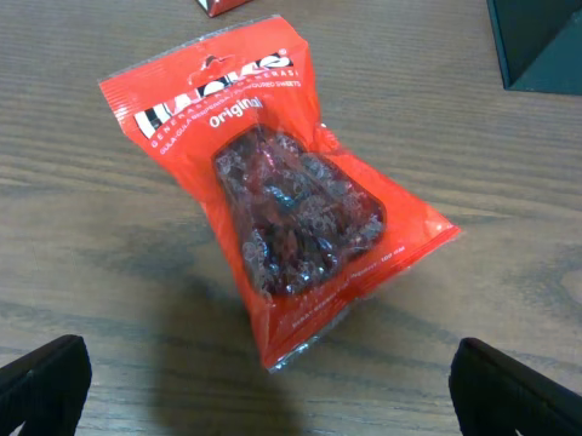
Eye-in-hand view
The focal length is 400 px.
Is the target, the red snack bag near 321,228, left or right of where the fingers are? right
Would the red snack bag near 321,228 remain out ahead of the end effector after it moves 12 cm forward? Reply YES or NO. NO
